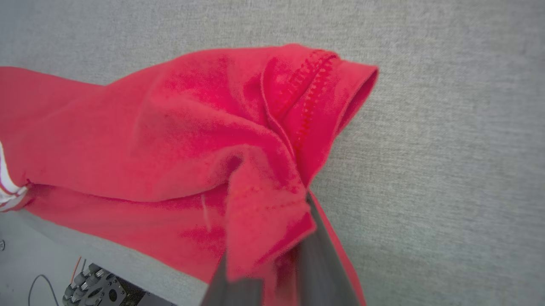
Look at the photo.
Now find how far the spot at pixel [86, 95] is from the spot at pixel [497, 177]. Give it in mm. 280 millimetres
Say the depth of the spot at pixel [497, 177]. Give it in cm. 9.6 centimetres
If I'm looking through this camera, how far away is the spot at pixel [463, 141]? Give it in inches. 3.9 inches
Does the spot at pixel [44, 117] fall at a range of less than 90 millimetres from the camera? No
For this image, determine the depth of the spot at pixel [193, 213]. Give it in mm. 141 millimetres
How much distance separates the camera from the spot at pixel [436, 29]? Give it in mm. 106 millimetres
